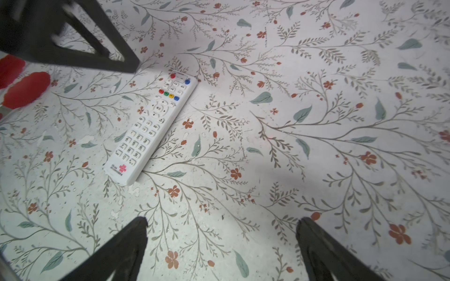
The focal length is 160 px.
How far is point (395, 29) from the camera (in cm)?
24.4
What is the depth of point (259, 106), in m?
0.239
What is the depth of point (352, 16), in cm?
26.6
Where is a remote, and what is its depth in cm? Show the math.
Location: (129, 159)
Edges: (114, 181), (183, 73)
Apparent size = √((183 - 114)² + (181 - 73)²) = 128 px
True size ≈ 18.8 cm
Depth = focal length · true size / apparent size = 160 · 18.8 / 128 = 23.5 cm
